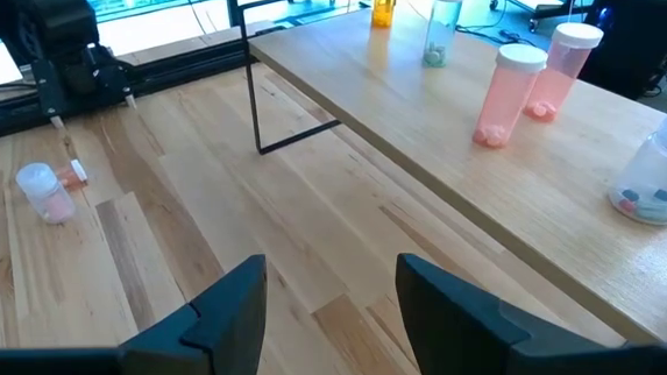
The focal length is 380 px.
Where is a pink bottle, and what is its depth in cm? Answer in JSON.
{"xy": [520, 58], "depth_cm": 21.3}
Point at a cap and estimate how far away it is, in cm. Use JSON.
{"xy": [36, 179], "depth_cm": 37.9}
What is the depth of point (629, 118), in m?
0.276
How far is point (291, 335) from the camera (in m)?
0.316
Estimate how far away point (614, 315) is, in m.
0.169
